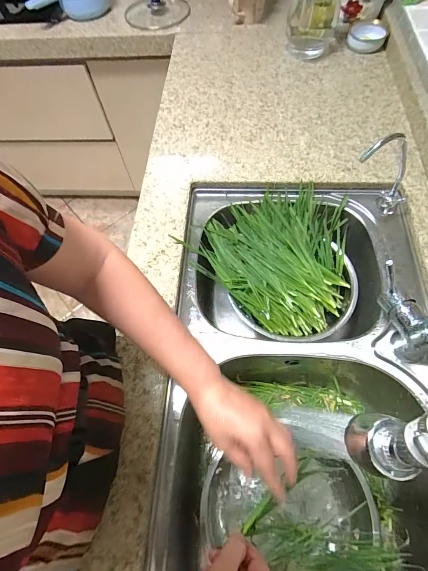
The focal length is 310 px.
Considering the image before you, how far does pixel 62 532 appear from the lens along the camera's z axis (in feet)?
1.001

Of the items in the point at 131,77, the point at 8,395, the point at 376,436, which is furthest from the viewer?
the point at 131,77

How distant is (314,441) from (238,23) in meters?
1.133

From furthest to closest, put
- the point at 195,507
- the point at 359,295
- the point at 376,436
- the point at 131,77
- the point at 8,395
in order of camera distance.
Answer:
the point at 131,77, the point at 359,295, the point at 195,507, the point at 376,436, the point at 8,395

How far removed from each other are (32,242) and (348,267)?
55.7cm

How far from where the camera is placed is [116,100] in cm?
127.1

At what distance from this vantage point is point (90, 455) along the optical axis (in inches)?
12.85

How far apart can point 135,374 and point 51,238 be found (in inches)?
11.03

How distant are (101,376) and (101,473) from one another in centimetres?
10.1

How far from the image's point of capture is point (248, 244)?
639mm

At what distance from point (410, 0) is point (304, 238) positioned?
72.7cm

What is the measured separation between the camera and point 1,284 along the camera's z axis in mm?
190

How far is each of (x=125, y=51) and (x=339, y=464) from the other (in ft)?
3.854

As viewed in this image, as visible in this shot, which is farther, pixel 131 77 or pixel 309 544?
pixel 131 77

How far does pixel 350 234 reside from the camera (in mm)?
638

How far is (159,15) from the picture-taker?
0.948 metres

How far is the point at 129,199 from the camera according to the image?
1643mm

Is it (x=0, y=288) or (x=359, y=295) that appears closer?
(x=0, y=288)

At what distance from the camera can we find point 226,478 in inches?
20.88

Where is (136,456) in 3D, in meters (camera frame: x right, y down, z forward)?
(-0.106, 0.233, 0.435)

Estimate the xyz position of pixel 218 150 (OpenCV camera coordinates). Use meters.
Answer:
(0.009, -0.300, 0.686)

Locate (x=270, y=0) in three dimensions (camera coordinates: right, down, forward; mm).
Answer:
(184, -937, 1003)

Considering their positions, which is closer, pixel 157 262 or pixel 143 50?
pixel 157 262
